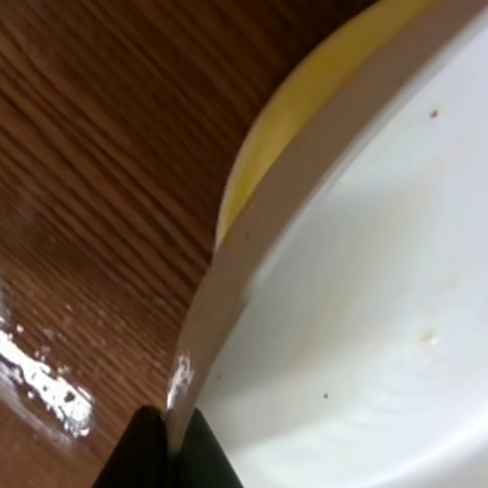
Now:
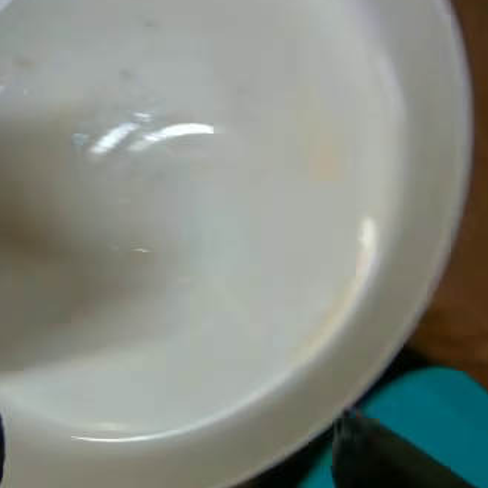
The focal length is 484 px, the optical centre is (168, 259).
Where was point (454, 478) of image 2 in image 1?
on the gripper
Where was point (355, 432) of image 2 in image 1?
on the gripper
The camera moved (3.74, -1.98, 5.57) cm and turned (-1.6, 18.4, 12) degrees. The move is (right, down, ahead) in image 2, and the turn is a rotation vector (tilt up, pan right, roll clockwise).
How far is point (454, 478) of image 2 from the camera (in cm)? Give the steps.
Same point in image 1: it moves with the camera, so can't triangulate
Depth by eye: about 6.6 cm
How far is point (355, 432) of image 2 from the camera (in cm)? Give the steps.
Same point in image 1: it moves with the camera, so can't triangulate
Depth by eye: about 8.6 cm
